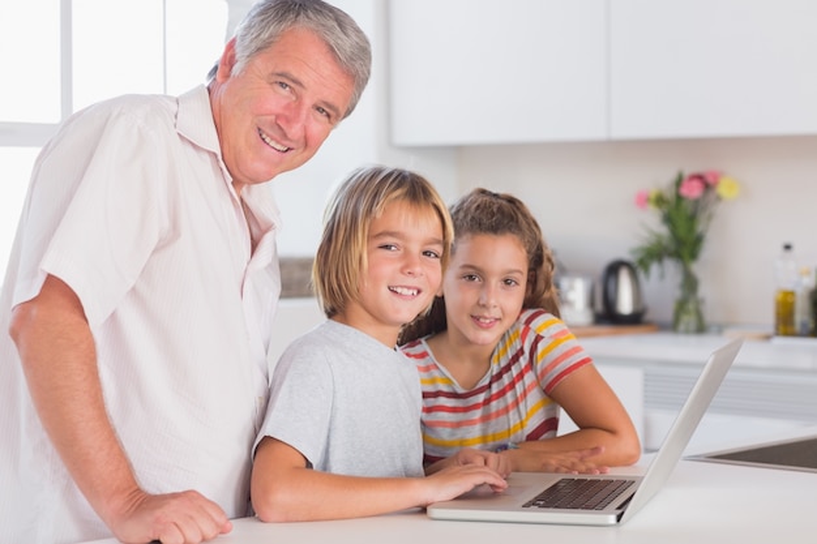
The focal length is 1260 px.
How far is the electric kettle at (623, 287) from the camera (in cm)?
429.7
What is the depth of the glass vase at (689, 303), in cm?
421.5
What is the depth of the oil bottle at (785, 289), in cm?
397.5
